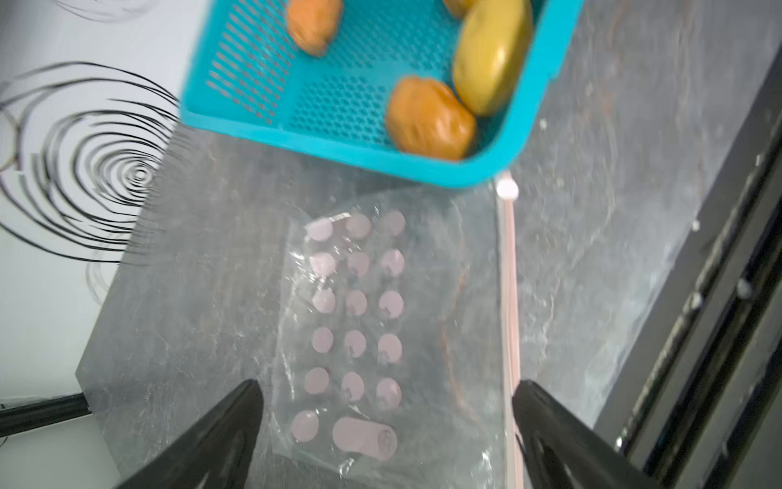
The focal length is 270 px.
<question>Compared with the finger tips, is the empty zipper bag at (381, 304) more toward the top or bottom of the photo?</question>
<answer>top</answer>
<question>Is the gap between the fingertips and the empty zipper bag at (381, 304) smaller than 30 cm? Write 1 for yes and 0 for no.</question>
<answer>1</answer>
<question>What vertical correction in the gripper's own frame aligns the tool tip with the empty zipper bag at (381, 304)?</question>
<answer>8.1 cm down</answer>
